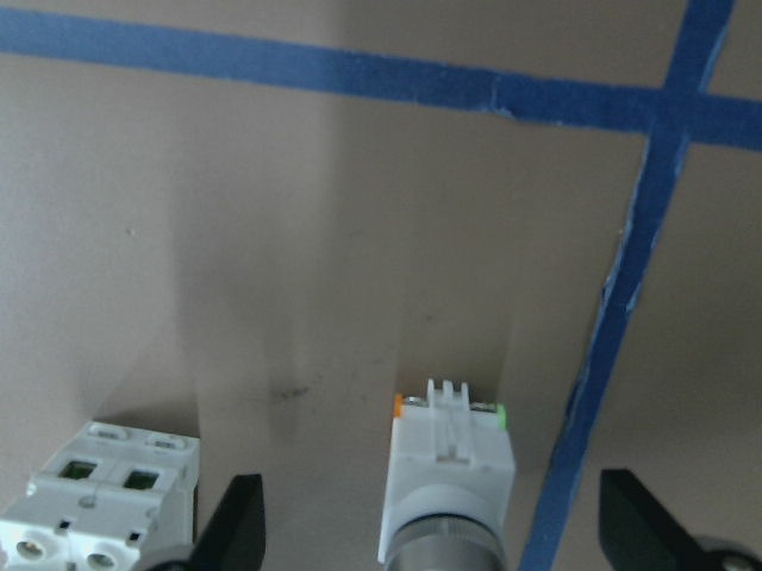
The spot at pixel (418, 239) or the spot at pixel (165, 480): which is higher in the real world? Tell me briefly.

The spot at pixel (165, 480) is higher.

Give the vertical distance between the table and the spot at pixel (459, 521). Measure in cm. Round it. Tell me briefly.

Its height is 5 cm.

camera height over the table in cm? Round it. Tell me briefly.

The camera is at 14 cm.

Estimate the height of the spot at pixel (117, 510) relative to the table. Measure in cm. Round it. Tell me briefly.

It's 3 cm up.

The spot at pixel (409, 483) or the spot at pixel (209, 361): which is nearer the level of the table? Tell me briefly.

It's the spot at pixel (209, 361).

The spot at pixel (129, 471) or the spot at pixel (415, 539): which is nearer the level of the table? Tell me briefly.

It's the spot at pixel (129, 471).

